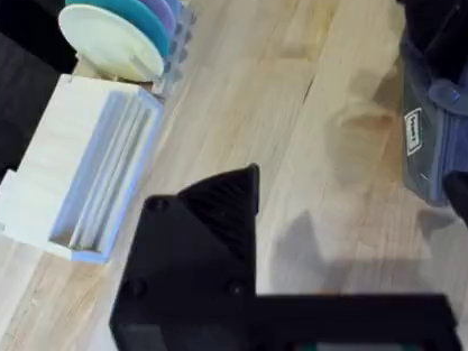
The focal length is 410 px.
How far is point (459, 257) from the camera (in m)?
0.33
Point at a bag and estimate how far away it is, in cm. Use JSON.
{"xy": [458, 113], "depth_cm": 28.7}
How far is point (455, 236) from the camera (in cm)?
34.1
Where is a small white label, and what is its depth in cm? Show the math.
Position in the image: (413, 116)
Endpoints: (412, 111), (413, 153)
Apparent size = √((413 − 412)² + (153 − 111)²) = 42 px
Physical size ≈ 3.4 cm
Distance from the camera = focal length × physical size / apparent size = 410 × 3.4 / 42 = 33.2 cm
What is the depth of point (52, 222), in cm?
40.4
